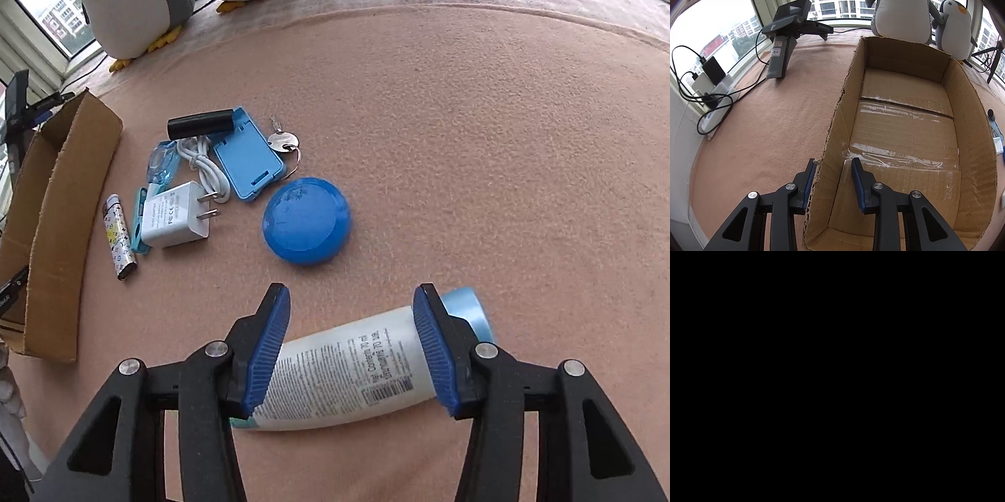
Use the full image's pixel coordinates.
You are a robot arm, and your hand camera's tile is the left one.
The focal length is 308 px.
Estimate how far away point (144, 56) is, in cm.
33.2
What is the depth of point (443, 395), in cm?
6.8
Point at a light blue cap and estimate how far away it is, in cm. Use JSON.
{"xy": [469, 306], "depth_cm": 11.8}
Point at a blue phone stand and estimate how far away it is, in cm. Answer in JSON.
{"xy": [250, 160], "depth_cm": 19.8}
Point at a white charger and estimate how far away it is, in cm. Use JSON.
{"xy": [175, 222], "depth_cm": 17.1}
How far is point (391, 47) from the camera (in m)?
0.22
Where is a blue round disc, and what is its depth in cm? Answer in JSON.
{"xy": [307, 221], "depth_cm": 16.4}
